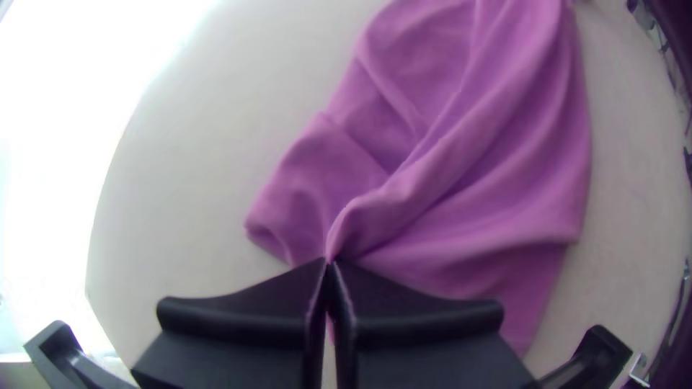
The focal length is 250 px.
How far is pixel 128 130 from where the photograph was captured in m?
0.215

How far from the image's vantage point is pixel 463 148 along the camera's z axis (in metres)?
0.101

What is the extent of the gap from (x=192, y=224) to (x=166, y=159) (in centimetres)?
7.0

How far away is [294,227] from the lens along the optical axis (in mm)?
125

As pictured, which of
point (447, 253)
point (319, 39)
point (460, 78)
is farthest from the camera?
point (319, 39)

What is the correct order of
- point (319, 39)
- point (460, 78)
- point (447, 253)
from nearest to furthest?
1. point (447, 253)
2. point (460, 78)
3. point (319, 39)

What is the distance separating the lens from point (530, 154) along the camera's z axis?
0.092 meters

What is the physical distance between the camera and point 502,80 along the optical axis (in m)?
0.100

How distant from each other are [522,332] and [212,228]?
0.689 ft

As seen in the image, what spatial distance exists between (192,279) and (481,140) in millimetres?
204

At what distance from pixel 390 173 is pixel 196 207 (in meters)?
0.138

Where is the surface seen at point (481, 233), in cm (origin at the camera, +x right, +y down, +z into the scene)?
(6.9, 1.5, 9.7)

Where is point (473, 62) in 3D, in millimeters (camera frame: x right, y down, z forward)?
(88, -83, 115)

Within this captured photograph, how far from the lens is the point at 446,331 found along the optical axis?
0.119ft

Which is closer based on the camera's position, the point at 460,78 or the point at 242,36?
the point at 460,78

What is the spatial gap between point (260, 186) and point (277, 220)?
38 millimetres

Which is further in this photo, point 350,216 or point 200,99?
point 200,99

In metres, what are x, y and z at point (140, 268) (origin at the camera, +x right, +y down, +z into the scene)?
(-0.177, 0.065, 0.178)

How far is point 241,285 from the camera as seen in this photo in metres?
0.148

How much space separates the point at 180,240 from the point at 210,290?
1.87 inches

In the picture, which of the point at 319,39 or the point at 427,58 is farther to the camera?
the point at 319,39

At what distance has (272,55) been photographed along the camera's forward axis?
171 millimetres

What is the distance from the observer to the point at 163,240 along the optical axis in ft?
0.565
